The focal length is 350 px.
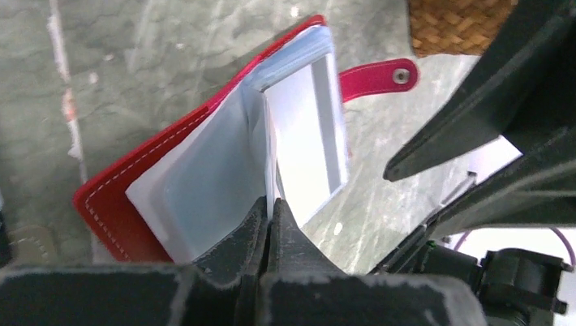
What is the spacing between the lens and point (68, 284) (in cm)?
3.3

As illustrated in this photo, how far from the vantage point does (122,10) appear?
4.74 inches

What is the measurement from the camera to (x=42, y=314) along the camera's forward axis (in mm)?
31

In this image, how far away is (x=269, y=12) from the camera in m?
0.173

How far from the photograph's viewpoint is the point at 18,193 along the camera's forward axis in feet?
0.353

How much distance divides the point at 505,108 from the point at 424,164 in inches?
1.75

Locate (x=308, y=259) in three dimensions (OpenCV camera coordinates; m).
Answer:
(0.005, 0.023, 0.082)

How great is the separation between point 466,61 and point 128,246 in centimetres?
47.0

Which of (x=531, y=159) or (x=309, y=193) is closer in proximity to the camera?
(x=531, y=159)

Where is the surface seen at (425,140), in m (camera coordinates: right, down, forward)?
(0.062, -0.010, 0.158)

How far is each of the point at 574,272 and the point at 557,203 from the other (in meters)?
0.265

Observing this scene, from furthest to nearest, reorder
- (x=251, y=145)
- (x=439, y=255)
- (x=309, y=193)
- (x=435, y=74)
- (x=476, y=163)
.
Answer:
1. (x=476, y=163)
2. (x=439, y=255)
3. (x=435, y=74)
4. (x=309, y=193)
5. (x=251, y=145)

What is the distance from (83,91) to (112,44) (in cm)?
1.9

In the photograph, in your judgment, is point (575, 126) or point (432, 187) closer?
point (575, 126)

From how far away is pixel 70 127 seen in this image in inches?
4.52

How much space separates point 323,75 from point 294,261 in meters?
0.132

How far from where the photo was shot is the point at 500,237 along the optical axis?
64.1 cm

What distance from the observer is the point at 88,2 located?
0.112m

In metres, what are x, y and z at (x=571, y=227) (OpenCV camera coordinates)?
(0.128, 0.029, 0.156)

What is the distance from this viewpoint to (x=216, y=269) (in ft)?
0.245

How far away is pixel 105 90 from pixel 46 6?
2.9cm

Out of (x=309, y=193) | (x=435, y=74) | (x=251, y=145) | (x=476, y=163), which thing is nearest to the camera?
(x=251, y=145)

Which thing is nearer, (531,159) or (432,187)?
(531,159)
